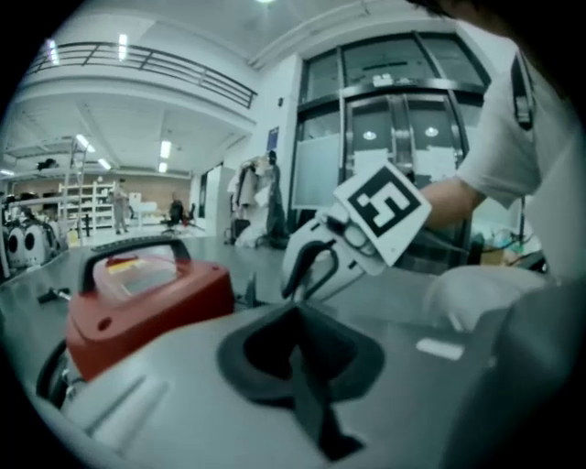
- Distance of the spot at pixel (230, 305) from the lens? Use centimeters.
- about 13.8 centimeters
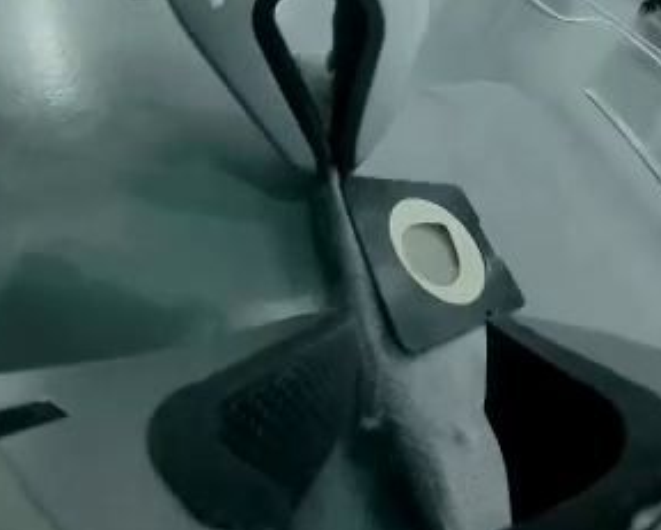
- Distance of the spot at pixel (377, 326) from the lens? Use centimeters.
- about 15.5 centimeters
